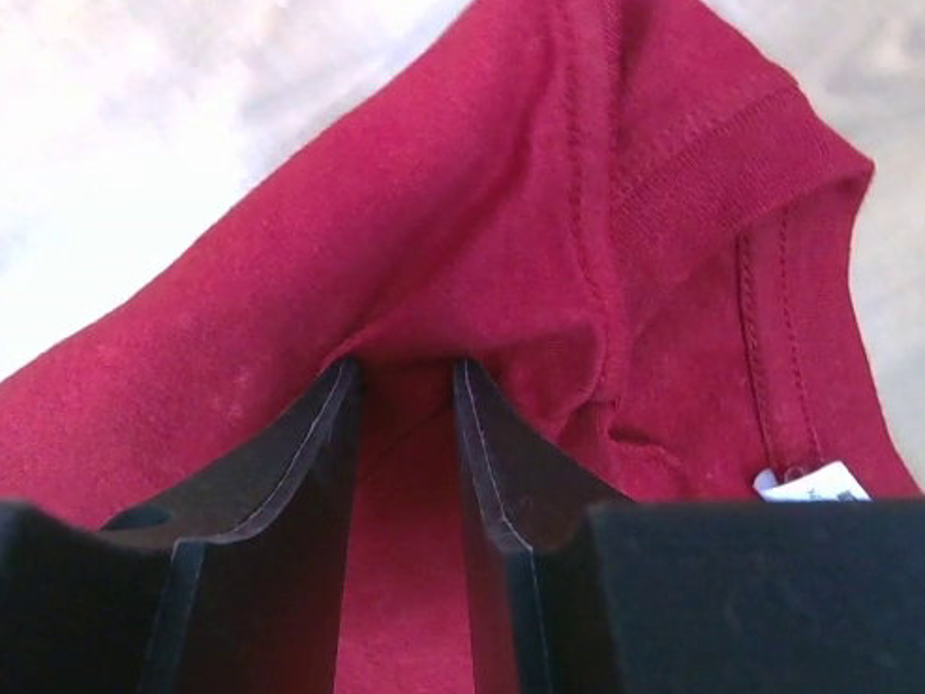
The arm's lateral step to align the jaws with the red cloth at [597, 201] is 3.7 cm to the right.
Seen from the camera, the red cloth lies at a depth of 13.9 cm.
